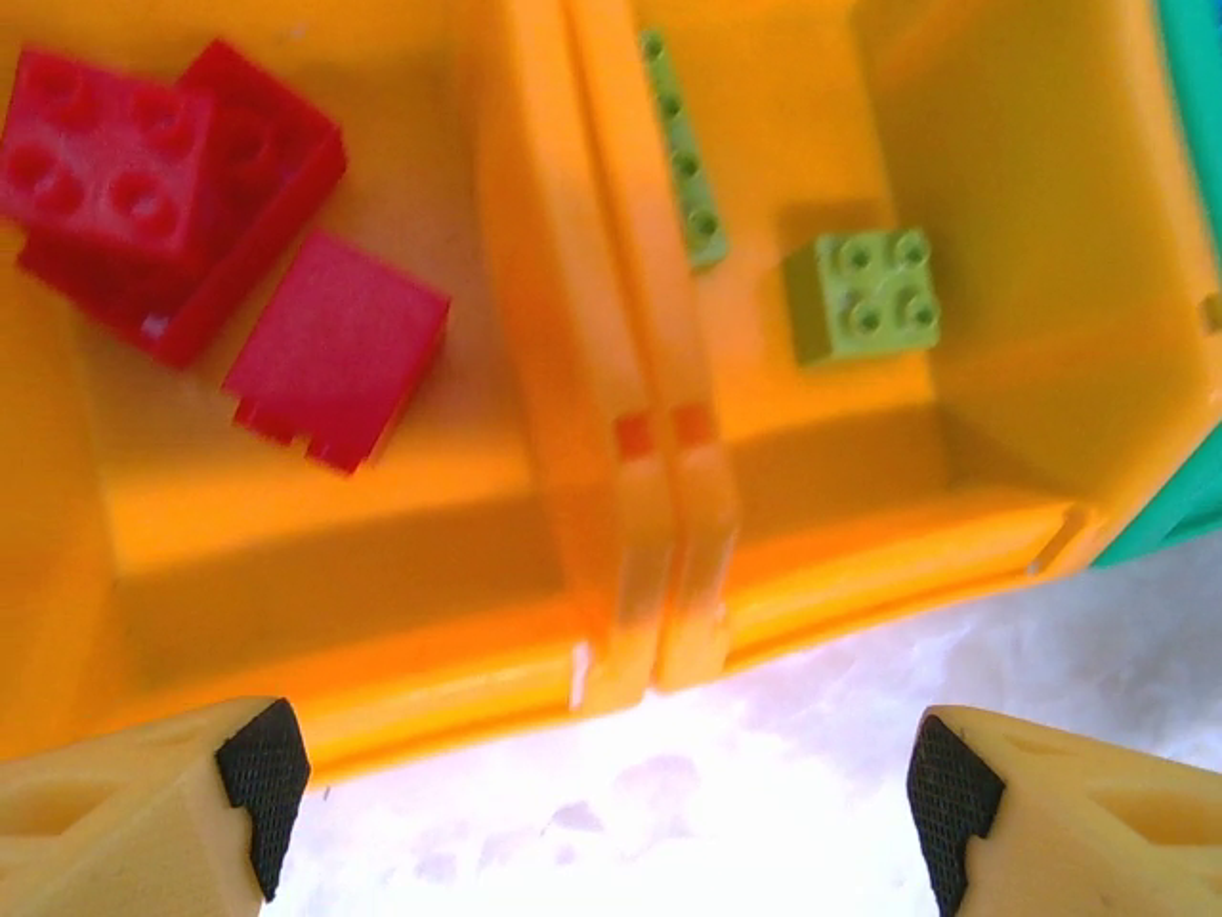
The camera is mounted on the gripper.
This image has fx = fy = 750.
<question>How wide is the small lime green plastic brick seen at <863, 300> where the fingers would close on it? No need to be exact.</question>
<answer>Probably around 4cm.</answer>
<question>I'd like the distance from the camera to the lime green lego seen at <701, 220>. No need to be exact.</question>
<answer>Maybe 19cm.</answer>
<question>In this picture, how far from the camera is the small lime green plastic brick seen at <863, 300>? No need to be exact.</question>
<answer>Roughly 19cm from the viewpoint.</answer>
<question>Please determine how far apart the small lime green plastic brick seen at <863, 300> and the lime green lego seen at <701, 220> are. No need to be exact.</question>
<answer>roughly 5cm</answer>
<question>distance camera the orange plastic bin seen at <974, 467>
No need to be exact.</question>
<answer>About 21cm.</answer>
